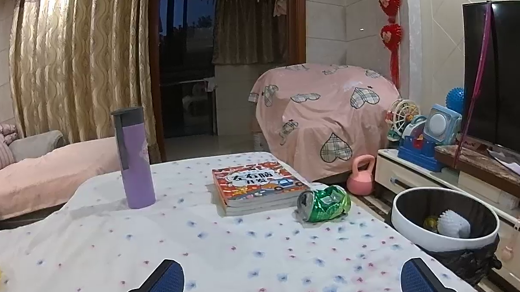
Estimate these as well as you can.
### Would the pink kettlebell get closer to the centre if the camera's view shifted left?
no

### If the purple bottle near (134, 158) is towed to the right on screen, is it being pulled toward the pink kettlebell?
yes

### Would panning the wrist camera slightly right bring the purple bottle near (134, 158) nearer the image centre?
no

### Starting from the centre of the picture, which direction leads away from the white-rimmed trash bin near (445, 223), left or right?
left

### With the gripper at the image centre, which of its sides is less likely to bump the white-rimmed trash bin near (445, 223), left or right?
left

### If the pink kettlebell were picked up and set down right beside the book, would it have moved mostly toward the camera or away from the camera?
toward the camera

